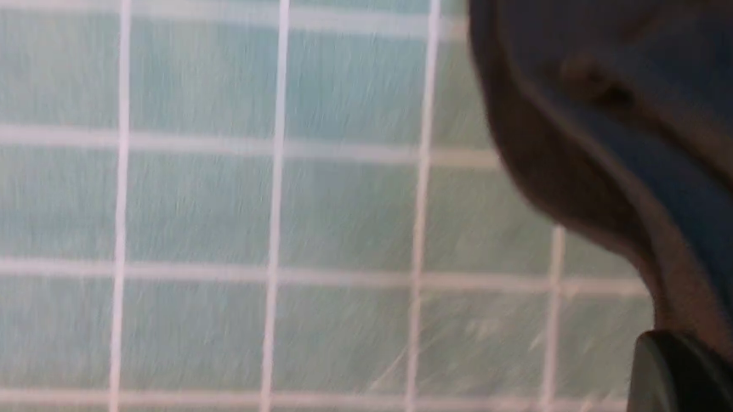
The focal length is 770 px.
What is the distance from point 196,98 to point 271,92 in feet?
0.08

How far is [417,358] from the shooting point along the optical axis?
0.26 meters

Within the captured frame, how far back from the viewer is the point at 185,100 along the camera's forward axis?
24.8cm

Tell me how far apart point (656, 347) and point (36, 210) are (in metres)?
0.20

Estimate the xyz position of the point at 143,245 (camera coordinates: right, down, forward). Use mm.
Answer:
(-72, 13, 252)

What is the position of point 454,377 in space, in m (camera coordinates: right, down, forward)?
(0.030, 0.059, 0.263)

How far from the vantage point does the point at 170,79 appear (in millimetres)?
247

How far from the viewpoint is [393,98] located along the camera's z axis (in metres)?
0.25

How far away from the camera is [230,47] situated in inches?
9.74

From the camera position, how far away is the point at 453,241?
25.9cm

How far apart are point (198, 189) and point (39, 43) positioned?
6.5 cm

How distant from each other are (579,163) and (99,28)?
0.16 metres

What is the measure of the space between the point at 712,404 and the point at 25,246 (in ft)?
0.71

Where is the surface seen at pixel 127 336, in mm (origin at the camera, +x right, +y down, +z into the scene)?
(-77, 42, 255)

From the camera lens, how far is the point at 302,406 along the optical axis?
261mm

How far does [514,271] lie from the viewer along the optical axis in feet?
0.86

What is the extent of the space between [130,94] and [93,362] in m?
0.09

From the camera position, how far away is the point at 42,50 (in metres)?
0.24
